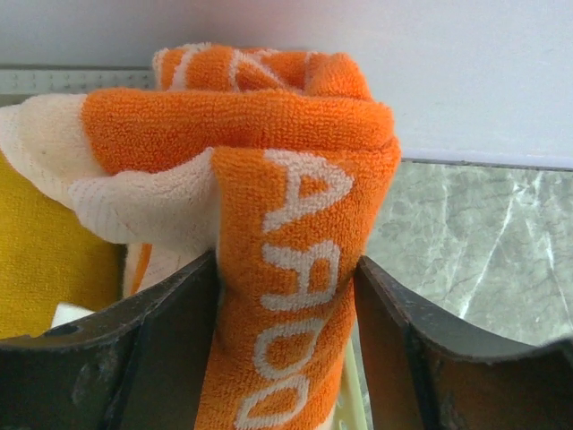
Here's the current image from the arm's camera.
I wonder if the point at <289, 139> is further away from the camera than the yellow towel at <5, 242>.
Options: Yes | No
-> No
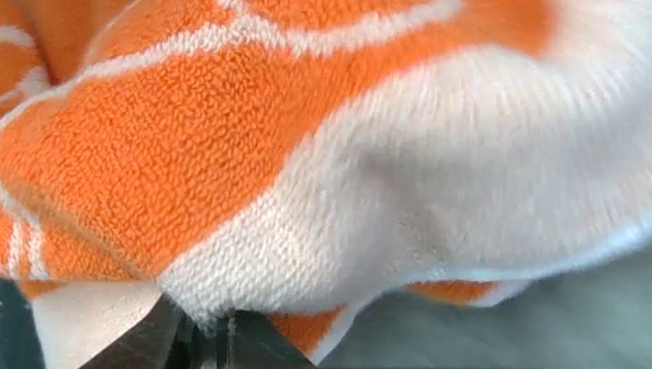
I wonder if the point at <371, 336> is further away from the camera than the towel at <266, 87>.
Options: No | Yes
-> Yes
